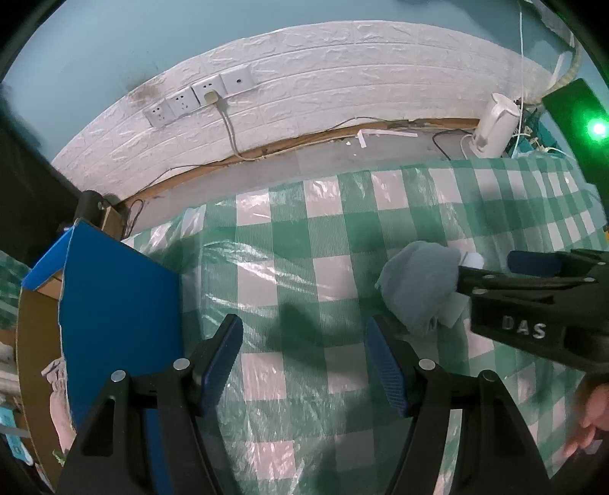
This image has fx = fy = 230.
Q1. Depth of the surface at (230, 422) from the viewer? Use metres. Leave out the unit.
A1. 0.129

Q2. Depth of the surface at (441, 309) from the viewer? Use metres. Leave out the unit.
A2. 0.155

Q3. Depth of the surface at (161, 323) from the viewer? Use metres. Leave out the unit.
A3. 0.147

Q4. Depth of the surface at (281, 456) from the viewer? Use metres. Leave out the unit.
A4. 0.121

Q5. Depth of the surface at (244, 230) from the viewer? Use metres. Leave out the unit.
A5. 0.185

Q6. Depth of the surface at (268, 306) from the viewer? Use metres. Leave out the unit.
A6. 0.165

